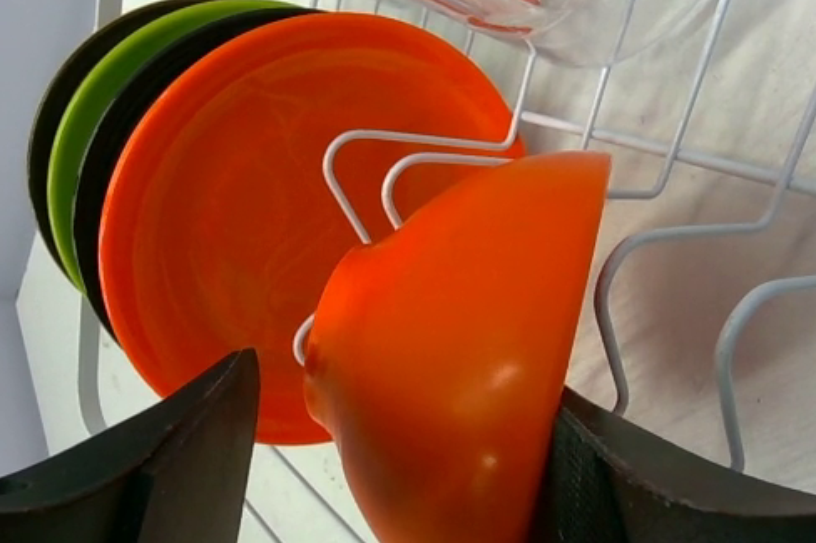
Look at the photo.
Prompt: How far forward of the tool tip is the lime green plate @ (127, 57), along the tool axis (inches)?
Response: 4.4

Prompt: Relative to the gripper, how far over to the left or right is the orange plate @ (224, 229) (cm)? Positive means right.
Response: -4.9

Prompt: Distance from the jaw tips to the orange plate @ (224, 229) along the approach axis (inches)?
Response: 2.5

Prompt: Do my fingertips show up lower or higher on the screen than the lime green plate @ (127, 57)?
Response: lower

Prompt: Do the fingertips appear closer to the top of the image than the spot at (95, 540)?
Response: yes

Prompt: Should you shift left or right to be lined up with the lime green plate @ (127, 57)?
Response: left

